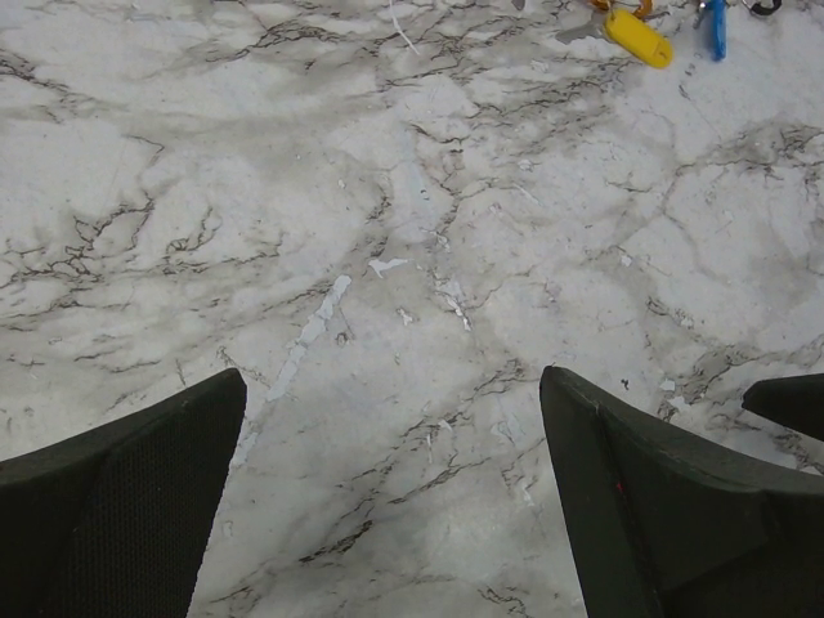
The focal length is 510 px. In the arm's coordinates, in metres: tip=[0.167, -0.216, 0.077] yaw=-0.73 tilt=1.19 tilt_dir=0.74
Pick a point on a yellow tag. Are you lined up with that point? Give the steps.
Yellow tag: pixel (625, 28)
Going straight down, the gripper lands at: (359, 407)
Error right in the picture ≈ 0.156 m
Error up in the picture ≈ 0.235 m
Picture right, in the arm's axes = (cos(yaw), sin(yaw)) = (cos(-0.73), sin(-0.73)) = (0.745, -0.667)
Picture up, in the arm's axes = (-sin(yaw), cos(yaw)) = (0.667, 0.745)
Move = error right · picture right + error up · picture up = 0.156 · (0.745, -0.667) + 0.235 · (0.667, 0.745) = (0.273, 0.071) m
New position = tip + move = (0.167, -0.216) + (0.273, 0.071) = (0.440, -0.145) m
Distance to move = √(0.273² + 0.071²) = 0.282 m
Lined up (within 0.02 m)? 0.282 ≥ 0.02, so no
